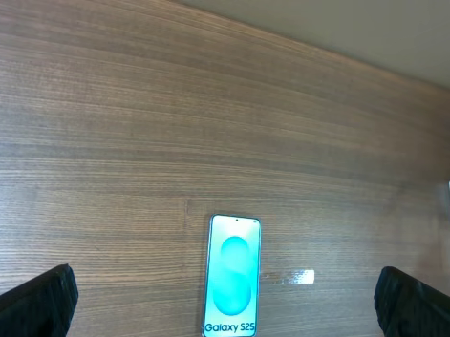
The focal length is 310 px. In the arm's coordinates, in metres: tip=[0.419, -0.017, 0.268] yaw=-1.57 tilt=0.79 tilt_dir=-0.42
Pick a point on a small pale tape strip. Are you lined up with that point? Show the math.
Small pale tape strip: pixel (292, 278)
Where the gripper would land if it went straight down: (133, 259)
Gap right in the image ~ 0.212 m
Gap up in the image ~ -0.025 m
Image right, in the arm's axes = (cos(yaw), sin(yaw)) = (cos(-1.57), sin(-1.57)) = (0.001, -1.000)
Image up, in the arm's axes = (-sin(yaw), cos(yaw)) = (1.000, 0.001)
Move = gap right * image right + gap up * image up = 0.212 * (0.001, -1.000) + (-0.025) * (1.000, 0.001) = (-0.025, -0.212) m
Goal = tip + move = (0.419, -0.017) + (-0.025, -0.212) = (0.394, -0.229) m
Distance to move = sqrt((-0.025)**2 + (-0.212)**2) = 0.213 m
Lined up (within 0.02 m)? 0.213 >= 0.02, so no
